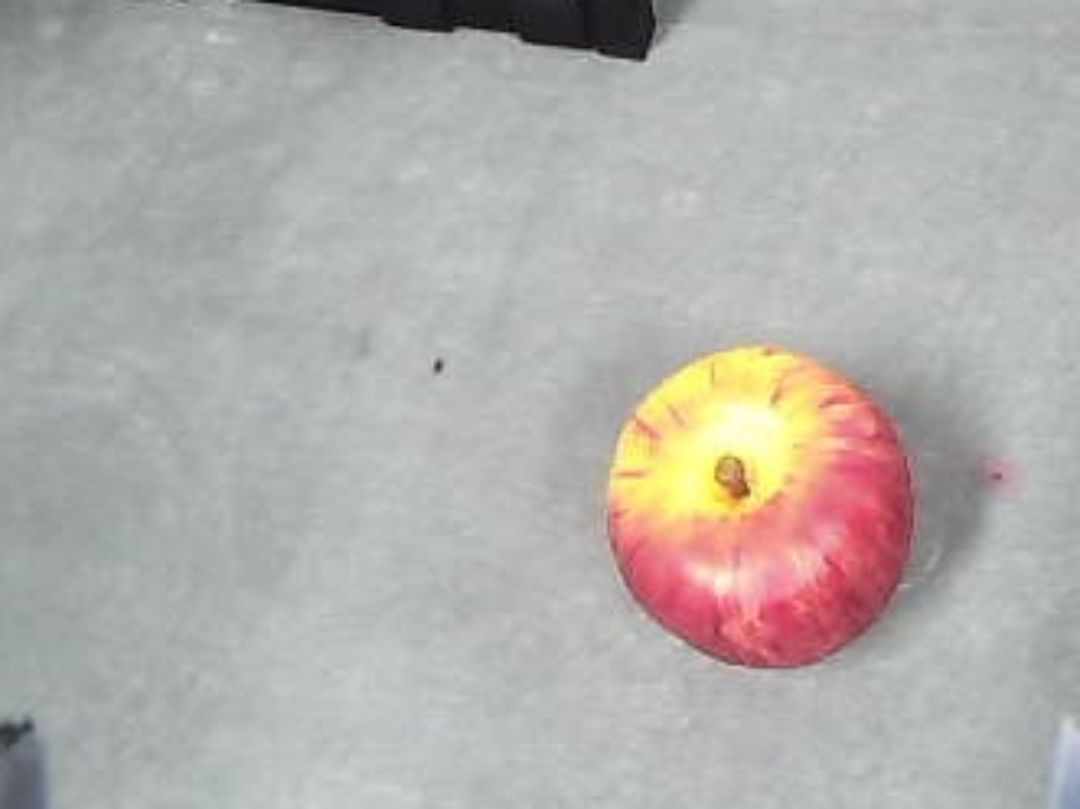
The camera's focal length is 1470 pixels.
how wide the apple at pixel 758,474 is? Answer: Roughly 7.0 cm
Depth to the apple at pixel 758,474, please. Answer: Roughly 32.8 cm
